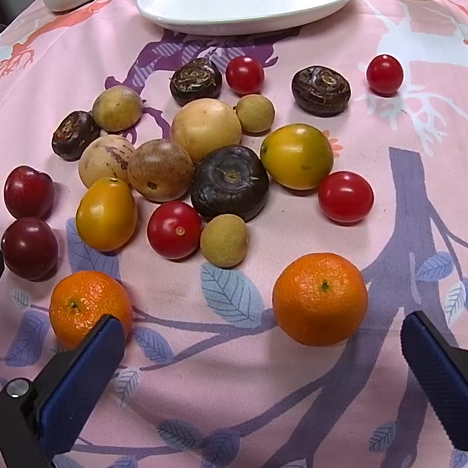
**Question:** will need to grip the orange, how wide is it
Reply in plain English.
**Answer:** Measured across, the orange comes to 4.4 centimeters.

